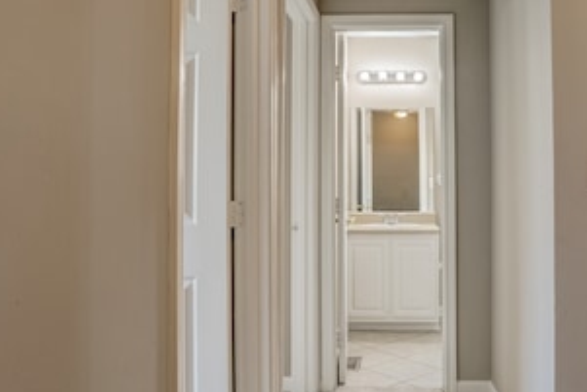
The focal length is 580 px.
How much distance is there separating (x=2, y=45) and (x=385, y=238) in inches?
169

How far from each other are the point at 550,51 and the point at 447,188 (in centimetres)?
138

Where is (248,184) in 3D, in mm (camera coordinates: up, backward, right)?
(39, -2012, -138)

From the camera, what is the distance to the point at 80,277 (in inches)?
36.3

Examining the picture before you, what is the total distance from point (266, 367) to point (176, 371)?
805 millimetres

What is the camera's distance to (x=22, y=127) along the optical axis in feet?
2.60

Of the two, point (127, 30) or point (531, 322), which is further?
point (531, 322)

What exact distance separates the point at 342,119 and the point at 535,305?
1.76 meters

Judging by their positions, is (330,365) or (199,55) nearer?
(199,55)

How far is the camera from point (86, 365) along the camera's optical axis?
0.94 m

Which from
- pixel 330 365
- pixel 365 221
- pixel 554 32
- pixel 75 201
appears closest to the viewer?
pixel 75 201

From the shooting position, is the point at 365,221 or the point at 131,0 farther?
the point at 365,221

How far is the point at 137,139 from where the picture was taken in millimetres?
1110

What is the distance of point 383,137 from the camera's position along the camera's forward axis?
5365 mm

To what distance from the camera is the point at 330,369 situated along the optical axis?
328cm

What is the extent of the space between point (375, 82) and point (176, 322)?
435 cm

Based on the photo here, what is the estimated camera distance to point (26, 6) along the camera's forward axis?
0.80m

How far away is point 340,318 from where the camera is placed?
134 inches

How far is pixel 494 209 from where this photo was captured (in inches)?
118

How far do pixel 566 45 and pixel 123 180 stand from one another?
1447 millimetres

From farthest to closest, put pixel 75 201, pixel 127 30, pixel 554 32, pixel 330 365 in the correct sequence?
pixel 330 365, pixel 554 32, pixel 127 30, pixel 75 201

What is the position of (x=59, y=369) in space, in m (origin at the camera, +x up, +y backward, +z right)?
(-0.24, -0.87, -0.32)

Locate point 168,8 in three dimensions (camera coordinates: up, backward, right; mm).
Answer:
(383, -1244, -245)
